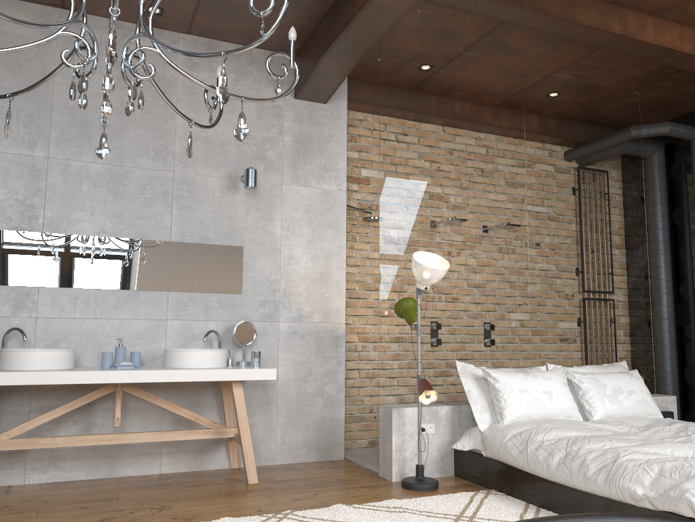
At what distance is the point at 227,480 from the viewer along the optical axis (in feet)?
13.6

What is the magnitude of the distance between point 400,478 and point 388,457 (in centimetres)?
16

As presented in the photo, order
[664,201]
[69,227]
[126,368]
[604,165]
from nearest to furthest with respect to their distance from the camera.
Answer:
1. [126,368]
2. [69,227]
3. [604,165]
4. [664,201]

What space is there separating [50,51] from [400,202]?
9.14 ft

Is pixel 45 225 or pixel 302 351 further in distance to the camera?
pixel 302 351

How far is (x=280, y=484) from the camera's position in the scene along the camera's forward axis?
404 centimetres

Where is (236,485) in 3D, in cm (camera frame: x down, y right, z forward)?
(149, -74, 401)

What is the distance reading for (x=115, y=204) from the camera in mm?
4423

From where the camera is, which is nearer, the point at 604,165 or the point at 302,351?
the point at 302,351

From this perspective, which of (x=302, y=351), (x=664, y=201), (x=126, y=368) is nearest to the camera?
(x=126, y=368)

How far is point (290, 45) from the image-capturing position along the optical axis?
102 inches

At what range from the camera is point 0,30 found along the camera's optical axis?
4.25 meters

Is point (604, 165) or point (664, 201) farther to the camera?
point (664, 201)

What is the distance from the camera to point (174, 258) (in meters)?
4.54

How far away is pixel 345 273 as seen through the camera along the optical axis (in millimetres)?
5093

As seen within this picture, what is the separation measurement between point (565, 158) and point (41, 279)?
14.4 feet

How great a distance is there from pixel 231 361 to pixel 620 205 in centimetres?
380

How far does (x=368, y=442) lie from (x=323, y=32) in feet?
11.5

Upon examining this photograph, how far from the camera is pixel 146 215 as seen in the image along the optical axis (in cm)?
450

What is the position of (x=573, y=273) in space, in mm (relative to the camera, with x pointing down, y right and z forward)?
(110, 1976, 5270)

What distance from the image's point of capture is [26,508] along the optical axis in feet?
11.3

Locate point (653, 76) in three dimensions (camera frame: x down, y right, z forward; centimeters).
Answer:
(-168, 279, 549)

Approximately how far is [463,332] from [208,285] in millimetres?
2017
